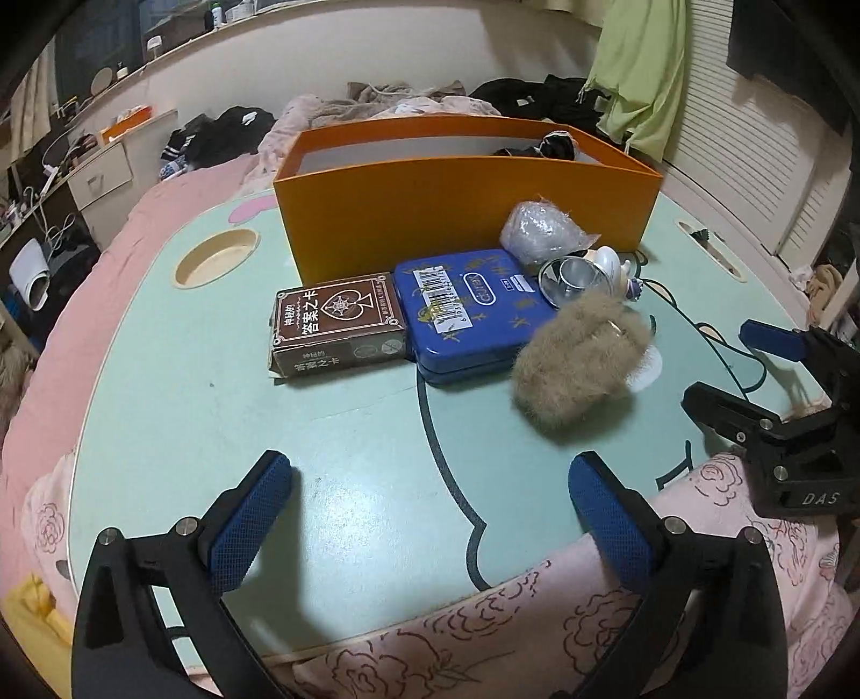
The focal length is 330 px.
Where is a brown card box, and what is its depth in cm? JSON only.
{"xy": [336, 323], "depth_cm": 13.0}
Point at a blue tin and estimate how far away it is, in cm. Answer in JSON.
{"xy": [468, 318], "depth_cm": 13.1}
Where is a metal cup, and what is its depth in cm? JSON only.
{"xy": [570, 275], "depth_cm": 13.2}
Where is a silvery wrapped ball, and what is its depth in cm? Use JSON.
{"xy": [540, 232], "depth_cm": 13.4}
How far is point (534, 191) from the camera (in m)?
0.152
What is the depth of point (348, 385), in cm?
13.5
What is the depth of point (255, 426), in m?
0.122
